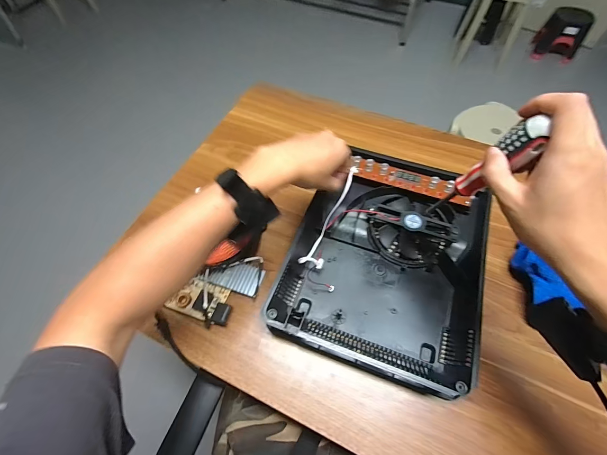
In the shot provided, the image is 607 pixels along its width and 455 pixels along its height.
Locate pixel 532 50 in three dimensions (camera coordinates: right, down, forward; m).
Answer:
(1.606, -1.244, 2.121)

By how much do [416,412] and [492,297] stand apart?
0.208 meters

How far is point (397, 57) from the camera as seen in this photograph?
215.6cm

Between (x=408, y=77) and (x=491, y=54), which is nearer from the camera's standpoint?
(x=491, y=54)

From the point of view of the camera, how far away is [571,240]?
228 mm

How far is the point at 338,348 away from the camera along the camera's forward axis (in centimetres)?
37.7

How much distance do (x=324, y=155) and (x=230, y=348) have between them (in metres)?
0.298

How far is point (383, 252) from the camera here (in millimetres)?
480

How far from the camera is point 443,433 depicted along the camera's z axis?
0.380 meters

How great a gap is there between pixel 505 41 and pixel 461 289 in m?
2.141

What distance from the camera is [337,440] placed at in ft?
1.238

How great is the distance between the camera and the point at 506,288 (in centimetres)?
46.9

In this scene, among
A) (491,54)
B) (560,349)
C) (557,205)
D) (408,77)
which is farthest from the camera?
(408,77)

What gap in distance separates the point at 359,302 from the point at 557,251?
25.6cm

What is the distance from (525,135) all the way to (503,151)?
0.070 ft

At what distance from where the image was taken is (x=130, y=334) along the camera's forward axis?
11.44 inches

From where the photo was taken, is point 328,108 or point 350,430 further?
point 328,108

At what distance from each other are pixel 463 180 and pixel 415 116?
2182 millimetres

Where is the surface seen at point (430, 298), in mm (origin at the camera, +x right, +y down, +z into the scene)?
(187, 105, 444)

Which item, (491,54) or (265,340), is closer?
(265,340)

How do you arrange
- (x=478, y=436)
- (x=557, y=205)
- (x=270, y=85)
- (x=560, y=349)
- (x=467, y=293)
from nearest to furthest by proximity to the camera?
(x=557, y=205), (x=560, y=349), (x=478, y=436), (x=467, y=293), (x=270, y=85)

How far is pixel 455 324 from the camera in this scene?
0.442 meters

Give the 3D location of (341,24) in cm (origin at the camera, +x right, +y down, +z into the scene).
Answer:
(29.2, -158.1, 234.7)
